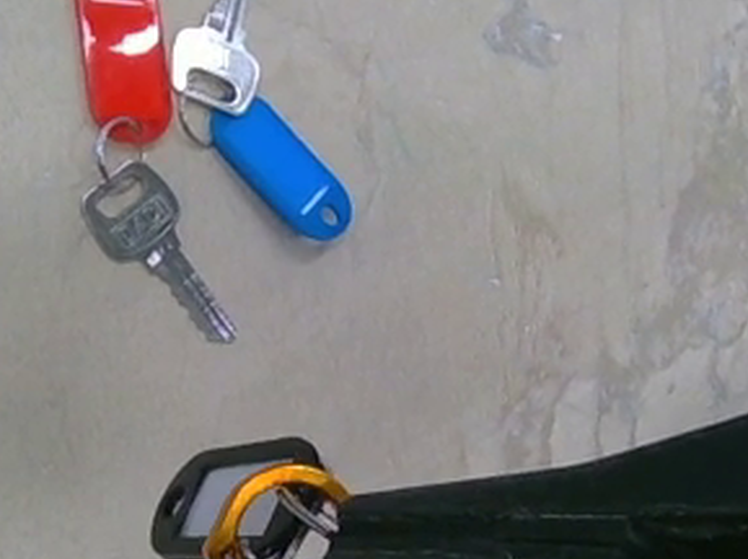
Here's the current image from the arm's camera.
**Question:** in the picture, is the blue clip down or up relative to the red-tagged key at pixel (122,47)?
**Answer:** down

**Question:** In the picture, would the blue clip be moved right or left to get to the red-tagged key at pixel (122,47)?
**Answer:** left

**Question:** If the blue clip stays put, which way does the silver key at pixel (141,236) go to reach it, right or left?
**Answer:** right

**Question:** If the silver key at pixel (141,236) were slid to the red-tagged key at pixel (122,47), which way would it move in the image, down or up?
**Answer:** up

